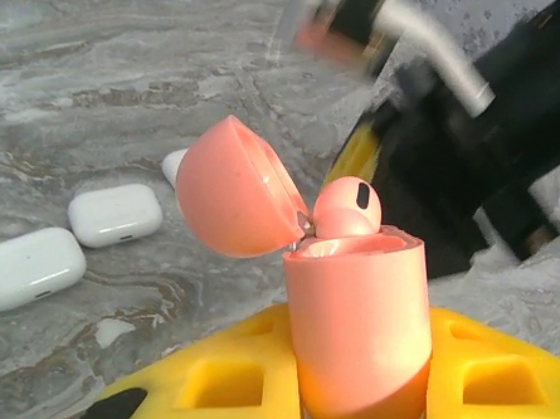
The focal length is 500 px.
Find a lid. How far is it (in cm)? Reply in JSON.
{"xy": [243, 206], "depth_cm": 6.6}
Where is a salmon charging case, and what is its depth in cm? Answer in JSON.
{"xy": [355, 272], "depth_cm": 6.4}
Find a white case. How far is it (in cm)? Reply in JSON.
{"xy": [16, 272], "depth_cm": 29.2}
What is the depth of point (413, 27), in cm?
16.8
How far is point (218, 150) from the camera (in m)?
0.07
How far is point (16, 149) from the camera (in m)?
0.39
